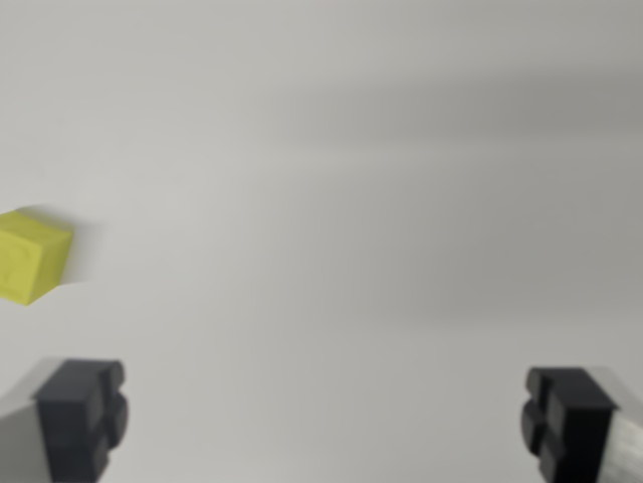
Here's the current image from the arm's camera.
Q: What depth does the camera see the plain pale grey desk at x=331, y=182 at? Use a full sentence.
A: The plain pale grey desk at x=331, y=182 has a depth from the camera of 44.9 centimetres.
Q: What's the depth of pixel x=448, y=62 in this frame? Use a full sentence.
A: In camera coordinates, pixel x=448, y=62 has a depth of 43.2 centimetres.
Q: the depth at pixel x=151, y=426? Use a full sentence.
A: From the lens, pixel x=151, y=426 is about 49.0 centimetres away.
